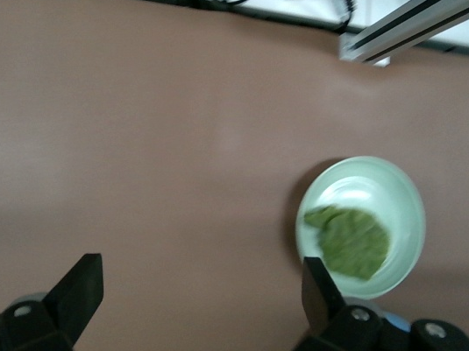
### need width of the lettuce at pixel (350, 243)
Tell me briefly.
The lettuce at pixel (350, 243) has a width of 4 in.

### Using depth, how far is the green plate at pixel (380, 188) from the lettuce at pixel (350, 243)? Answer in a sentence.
The green plate at pixel (380, 188) and the lettuce at pixel (350, 243) sit about 4 in from each other.

